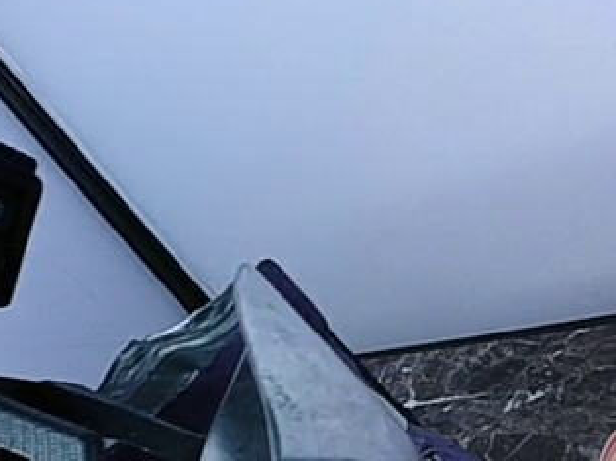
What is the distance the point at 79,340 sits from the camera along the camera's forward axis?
0.91m

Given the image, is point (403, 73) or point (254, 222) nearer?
point (403, 73)

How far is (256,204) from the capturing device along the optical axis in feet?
2.76

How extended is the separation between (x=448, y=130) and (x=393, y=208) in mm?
128

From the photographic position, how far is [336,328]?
3.010ft

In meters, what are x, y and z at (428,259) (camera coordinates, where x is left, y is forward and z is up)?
(-0.135, 0.747, -0.032)

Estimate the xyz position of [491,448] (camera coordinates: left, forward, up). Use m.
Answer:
(-0.171, 0.581, -0.195)

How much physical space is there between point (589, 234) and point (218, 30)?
428 millimetres

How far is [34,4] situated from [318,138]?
0.42 meters

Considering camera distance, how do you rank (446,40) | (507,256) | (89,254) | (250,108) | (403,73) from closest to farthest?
(446,40) < (403,73) < (507,256) < (250,108) < (89,254)

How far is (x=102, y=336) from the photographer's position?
0.93 m

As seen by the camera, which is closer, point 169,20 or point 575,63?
point 575,63

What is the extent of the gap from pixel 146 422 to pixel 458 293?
23.82 inches

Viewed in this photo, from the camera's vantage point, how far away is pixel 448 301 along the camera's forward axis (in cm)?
77.1

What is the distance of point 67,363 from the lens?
2.912 feet

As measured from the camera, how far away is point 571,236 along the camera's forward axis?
627 mm

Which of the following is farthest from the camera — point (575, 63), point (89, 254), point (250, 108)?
point (89, 254)

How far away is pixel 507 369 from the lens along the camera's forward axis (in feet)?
2.17

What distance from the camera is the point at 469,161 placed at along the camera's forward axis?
64.1 centimetres

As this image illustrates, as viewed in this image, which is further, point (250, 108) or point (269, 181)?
point (269, 181)

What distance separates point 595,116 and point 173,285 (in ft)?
2.24

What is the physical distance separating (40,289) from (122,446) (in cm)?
76.5

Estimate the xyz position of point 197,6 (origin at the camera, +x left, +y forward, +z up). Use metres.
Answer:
(0.114, 0.687, 0.240)
